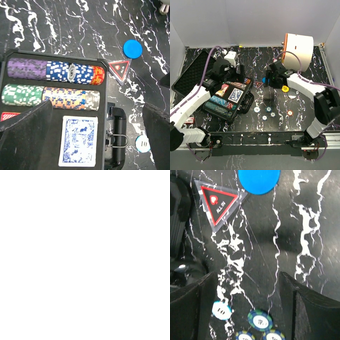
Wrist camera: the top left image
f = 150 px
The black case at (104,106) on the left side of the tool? No
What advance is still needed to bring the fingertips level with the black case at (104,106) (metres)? 0.084 m
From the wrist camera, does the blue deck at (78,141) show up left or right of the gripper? Left
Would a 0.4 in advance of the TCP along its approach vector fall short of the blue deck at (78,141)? Yes
